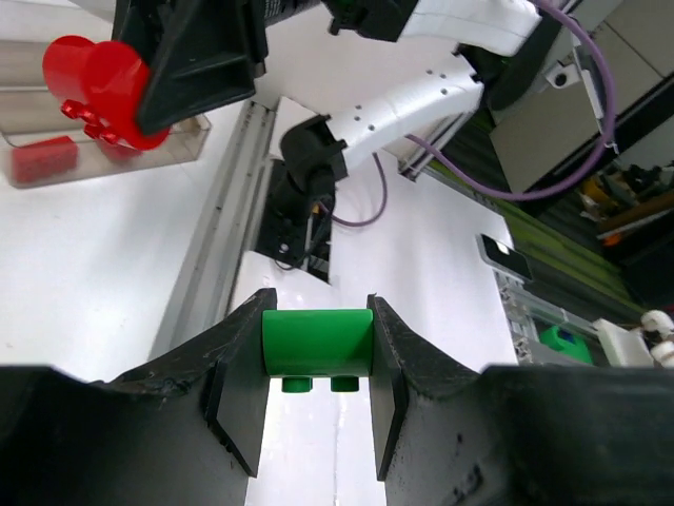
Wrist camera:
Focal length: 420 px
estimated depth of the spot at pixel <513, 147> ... 3884 millimetres
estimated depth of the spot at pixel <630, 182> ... 4201 millimetres
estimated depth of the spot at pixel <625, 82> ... 3010 millimetres
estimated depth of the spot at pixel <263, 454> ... 405 millimetres
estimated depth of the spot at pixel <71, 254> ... 419 millimetres
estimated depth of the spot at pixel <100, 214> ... 462 millimetres
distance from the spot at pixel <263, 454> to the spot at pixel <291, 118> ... 577 millimetres
